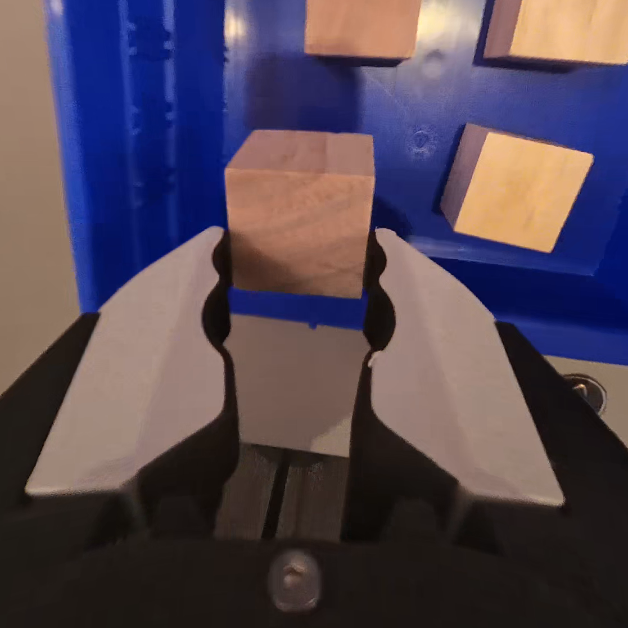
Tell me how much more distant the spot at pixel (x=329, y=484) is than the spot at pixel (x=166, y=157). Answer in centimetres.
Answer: 116.9
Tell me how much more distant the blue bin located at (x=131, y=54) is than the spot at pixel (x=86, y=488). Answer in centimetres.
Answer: 6.4
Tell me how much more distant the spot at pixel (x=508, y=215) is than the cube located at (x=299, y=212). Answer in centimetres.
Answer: 5.7
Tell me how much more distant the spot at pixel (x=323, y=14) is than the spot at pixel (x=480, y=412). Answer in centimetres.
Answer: 7.0
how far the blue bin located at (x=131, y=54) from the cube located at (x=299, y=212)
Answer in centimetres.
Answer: 7.3
